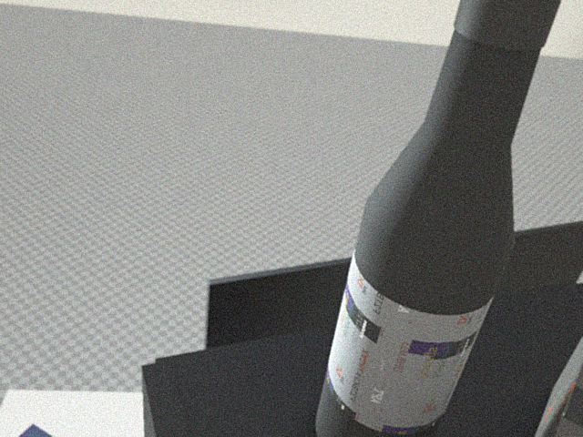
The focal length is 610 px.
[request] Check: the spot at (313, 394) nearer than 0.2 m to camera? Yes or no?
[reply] no
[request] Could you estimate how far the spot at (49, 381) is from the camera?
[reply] 1.848 m
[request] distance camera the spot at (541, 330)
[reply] 0.401 m
